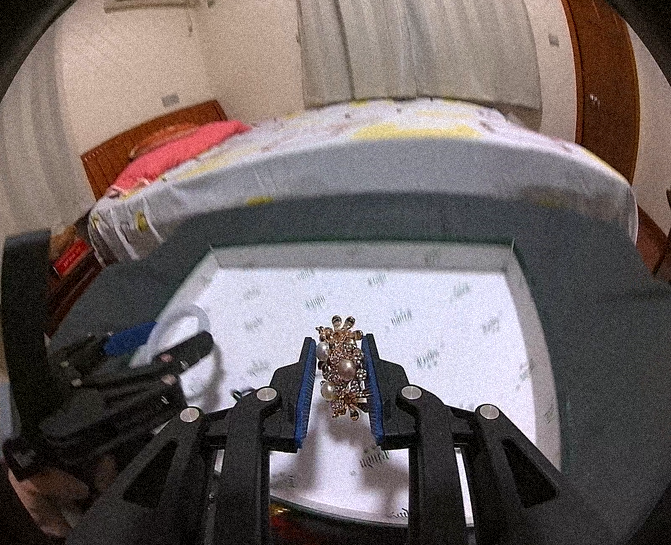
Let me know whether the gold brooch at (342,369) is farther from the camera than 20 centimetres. no
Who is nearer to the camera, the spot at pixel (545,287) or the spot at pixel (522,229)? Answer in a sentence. Between the spot at pixel (545,287) and the spot at pixel (522,229), the one more in the foreground is the spot at pixel (545,287).
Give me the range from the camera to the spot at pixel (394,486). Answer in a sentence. The z-distance from the camera to the spot at pixel (394,486) is 10.8 centimetres.
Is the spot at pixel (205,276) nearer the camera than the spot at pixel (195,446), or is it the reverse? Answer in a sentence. Of the two, the spot at pixel (205,276) and the spot at pixel (195,446), the one nearest the camera is the spot at pixel (195,446).
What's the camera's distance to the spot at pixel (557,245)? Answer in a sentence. The spot at pixel (557,245) is at a depth of 23.8 centimetres.
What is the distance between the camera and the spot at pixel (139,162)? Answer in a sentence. Measured from the camera, the spot at pixel (139,162) is 93.8 centimetres away.
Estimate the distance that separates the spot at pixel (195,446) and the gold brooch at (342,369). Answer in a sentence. A string stretched from the spot at pixel (195,446) to the gold brooch at (342,369) would measure 7.3 centimetres.
